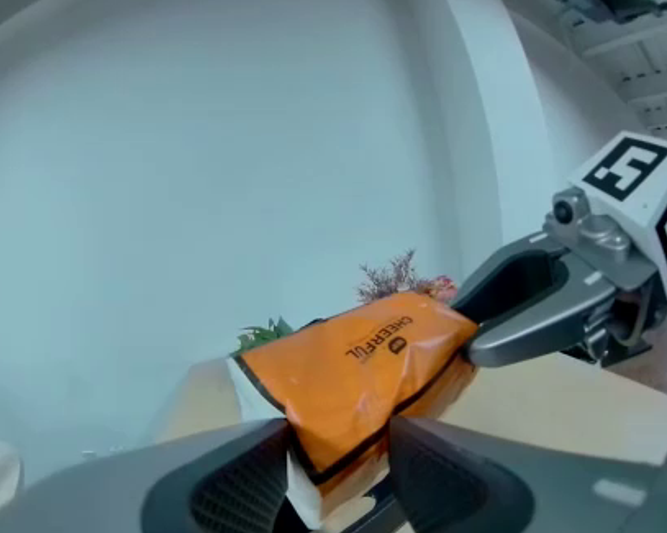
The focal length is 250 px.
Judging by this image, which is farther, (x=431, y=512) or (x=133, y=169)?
(x=133, y=169)

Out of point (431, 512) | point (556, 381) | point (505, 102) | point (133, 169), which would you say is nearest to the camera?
point (431, 512)

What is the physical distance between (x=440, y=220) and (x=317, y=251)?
2.014 feet

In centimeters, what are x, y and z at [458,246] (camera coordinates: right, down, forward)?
(62.6, -11.1, 117.4)

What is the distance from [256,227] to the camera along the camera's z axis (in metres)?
0.899

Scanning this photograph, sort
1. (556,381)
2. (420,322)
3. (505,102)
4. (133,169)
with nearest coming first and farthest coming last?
(420,322)
(556,381)
(133,169)
(505,102)

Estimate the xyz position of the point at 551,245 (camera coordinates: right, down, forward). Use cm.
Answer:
(16.5, -2.1, 15.3)

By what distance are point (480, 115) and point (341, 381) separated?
123.9 centimetres

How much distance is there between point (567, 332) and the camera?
108 mm

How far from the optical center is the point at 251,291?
2.975ft

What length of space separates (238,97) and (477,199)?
1.078m

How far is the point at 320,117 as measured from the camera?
936mm

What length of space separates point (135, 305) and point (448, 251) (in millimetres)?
1379

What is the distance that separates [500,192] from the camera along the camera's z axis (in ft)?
3.004

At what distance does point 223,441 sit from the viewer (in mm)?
60

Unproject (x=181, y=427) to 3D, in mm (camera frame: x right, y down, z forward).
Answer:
(-378, 381, 470)

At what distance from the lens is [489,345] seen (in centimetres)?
12.7

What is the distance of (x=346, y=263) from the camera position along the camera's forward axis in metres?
1.009

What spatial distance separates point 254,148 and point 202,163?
19.8cm

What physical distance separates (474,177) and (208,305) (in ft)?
4.074

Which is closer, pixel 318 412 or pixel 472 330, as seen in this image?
pixel 318 412

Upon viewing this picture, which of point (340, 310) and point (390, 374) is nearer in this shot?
point (390, 374)

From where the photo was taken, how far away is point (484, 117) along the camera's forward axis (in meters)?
0.891
